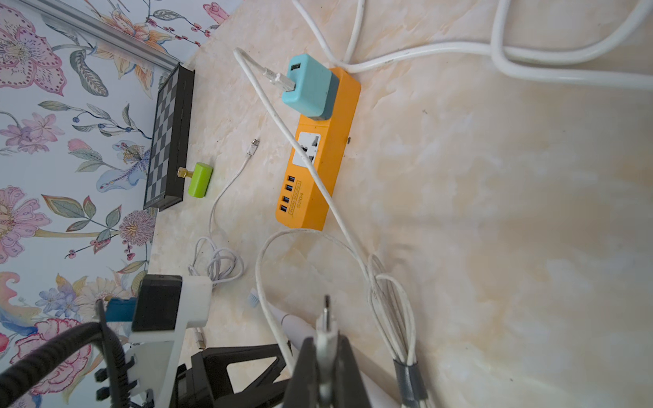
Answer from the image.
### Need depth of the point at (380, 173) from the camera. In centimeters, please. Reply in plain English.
From the viewpoint of this photo, the point at (380, 173) is 24.7 centimeters away.

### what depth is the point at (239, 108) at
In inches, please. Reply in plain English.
The point at (239, 108) sits 18.3 inches from the camera.

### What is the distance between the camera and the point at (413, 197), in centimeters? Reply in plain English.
The depth of the point at (413, 197) is 22.1 centimeters.

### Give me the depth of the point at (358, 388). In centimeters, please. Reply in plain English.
Seen from the camera, the point at (358, 388) lies at a depth of 7.1 centimeters.

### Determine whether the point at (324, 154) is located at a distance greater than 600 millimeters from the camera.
no

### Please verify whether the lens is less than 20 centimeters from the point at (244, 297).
no

